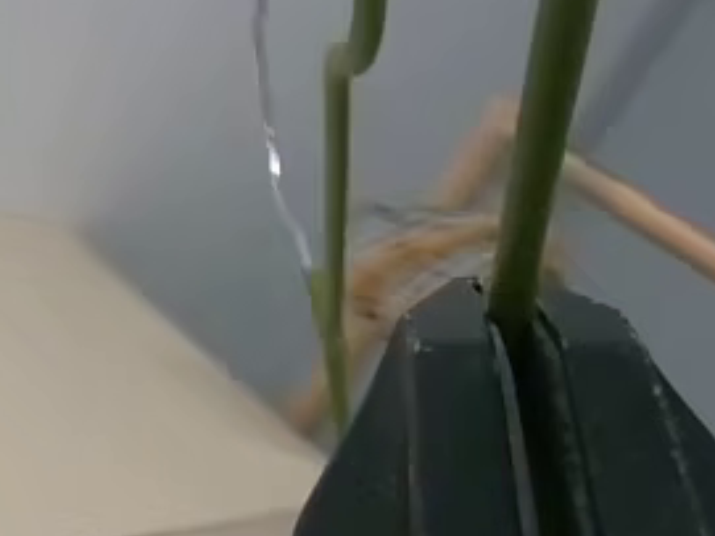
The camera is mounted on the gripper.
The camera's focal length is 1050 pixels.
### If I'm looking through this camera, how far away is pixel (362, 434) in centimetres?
7.4

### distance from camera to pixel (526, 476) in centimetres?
6.8

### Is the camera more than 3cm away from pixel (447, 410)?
Yes

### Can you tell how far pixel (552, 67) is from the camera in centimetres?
7.6

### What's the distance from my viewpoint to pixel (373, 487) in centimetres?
7.0

